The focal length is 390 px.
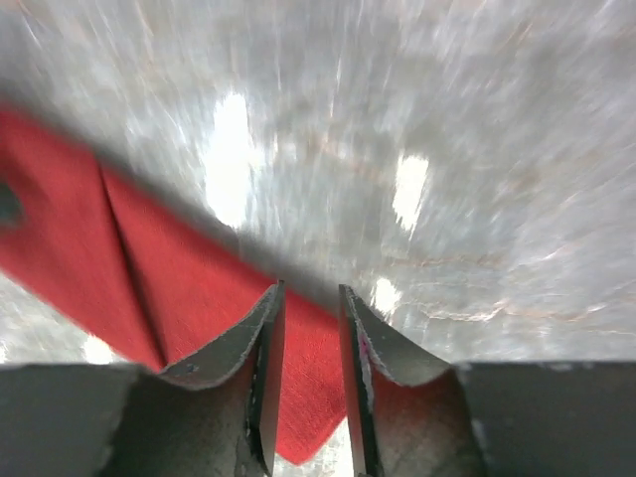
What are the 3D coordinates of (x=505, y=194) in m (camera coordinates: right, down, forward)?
(0.091, -0.022, 0.186)

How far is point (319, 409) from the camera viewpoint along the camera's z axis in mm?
202

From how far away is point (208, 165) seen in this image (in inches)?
7.80

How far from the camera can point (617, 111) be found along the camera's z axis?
17.0 centimetres

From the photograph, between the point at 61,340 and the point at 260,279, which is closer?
the point at 260,279

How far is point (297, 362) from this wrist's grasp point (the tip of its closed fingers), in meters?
0.066

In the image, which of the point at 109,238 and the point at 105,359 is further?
the point at 105,359

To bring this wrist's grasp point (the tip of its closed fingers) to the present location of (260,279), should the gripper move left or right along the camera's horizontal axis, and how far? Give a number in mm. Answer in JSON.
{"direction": "left", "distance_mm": 27}

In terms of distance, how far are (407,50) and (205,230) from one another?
0.133m

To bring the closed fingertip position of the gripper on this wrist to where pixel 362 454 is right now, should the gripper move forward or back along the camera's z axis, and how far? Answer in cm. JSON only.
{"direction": "back", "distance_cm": 7.2}

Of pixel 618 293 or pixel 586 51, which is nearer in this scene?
pixel 586 51

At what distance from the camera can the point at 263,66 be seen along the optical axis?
0.180 m

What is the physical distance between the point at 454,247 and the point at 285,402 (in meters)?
0.119

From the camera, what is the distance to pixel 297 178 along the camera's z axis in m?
0.195

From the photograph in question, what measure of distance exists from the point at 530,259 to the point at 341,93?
0.125 metres

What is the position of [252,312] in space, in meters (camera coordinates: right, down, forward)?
(-0.018, 0.021, 0.112)

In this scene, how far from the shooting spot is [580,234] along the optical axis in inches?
7.40

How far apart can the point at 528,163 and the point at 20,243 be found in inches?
10.53

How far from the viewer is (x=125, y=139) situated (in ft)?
0.652

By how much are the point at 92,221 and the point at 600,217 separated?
25.2 cm

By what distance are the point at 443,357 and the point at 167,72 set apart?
0.682 feet

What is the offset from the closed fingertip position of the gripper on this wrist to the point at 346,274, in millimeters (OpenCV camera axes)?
(18, -2, 60)

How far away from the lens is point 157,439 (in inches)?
1.54

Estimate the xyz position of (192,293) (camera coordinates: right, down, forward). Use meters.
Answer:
(-0.064, 0.028, 0.200)

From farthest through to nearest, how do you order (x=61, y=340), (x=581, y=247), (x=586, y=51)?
(x=61, y=340) → (x=581, y=247) → (x=586, y=51)

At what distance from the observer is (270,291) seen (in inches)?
5.31

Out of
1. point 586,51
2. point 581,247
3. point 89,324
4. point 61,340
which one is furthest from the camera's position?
point 61,340
